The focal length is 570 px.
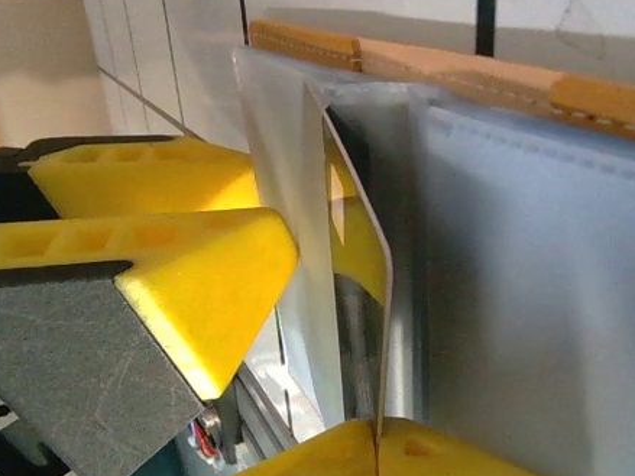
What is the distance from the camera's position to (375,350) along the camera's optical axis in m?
0.091

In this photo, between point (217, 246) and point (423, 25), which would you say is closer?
point (423, 25)

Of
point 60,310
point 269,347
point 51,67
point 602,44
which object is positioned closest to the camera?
point 602,44

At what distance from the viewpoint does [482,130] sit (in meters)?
0.068

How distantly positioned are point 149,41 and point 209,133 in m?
0.094

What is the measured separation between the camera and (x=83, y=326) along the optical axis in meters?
0.106

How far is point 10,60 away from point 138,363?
1.817ft

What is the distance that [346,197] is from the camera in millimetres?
91

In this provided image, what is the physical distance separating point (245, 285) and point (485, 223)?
0.203 ft

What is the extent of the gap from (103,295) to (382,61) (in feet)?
0.209

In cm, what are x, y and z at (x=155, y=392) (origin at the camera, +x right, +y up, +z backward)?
(-3.2, -3.1, -11.6)

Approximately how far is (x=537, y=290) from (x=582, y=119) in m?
0.020

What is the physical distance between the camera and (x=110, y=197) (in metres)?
0.153

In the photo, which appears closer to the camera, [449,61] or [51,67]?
[449,61]

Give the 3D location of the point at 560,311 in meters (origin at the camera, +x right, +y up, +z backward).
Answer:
(0.027, -0.008, -0.063)

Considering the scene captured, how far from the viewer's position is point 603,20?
0.194 feet

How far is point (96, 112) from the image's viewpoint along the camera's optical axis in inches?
23.90

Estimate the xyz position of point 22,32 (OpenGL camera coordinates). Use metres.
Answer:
(-0.278, 0.194, -0.560)

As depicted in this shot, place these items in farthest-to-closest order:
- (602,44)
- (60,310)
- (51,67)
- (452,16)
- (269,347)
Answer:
(51,67)
(269,347)
(60,310)
(452,16)
(602,44)

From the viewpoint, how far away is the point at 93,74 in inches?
23.38

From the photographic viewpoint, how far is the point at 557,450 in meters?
0.069

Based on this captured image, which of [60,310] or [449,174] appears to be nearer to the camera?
[449,174]
